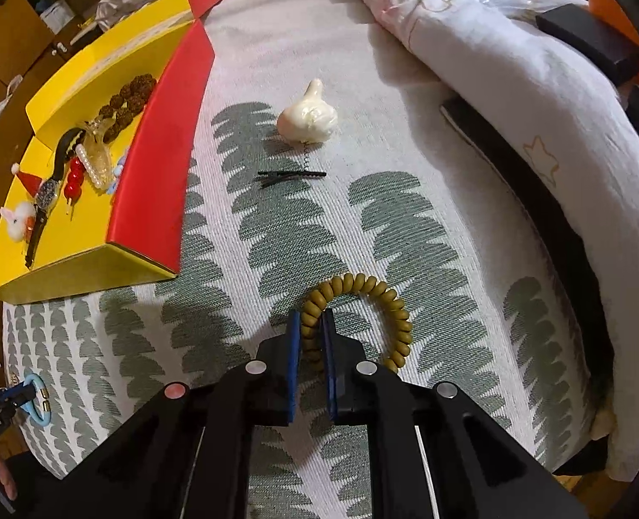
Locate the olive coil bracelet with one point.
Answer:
[369,302]

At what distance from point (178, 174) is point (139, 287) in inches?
3.08

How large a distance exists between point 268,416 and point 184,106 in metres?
0.200

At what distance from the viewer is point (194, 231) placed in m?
0.148

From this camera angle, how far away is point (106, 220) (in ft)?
0.516

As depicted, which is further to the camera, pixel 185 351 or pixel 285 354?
pixel 185 351

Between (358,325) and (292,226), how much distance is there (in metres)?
0.064

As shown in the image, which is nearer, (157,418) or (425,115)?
(157,418)

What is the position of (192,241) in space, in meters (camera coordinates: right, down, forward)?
(-0.077, -0.011, 0.147)

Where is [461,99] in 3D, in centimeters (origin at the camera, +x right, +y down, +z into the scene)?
(12.4, -13.6, 17.2)

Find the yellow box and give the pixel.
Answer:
(79, 276)

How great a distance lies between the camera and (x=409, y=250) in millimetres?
143

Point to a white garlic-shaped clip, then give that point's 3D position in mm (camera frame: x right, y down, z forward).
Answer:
[309,115], at (-5, -80, 131)

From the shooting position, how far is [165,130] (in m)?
0.128

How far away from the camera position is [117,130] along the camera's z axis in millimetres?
184

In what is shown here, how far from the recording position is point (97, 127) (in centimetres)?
15.0

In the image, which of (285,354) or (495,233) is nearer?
(285,354)

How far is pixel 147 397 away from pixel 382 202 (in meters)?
0.202

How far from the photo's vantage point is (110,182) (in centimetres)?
16.2

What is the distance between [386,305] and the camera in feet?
0.426
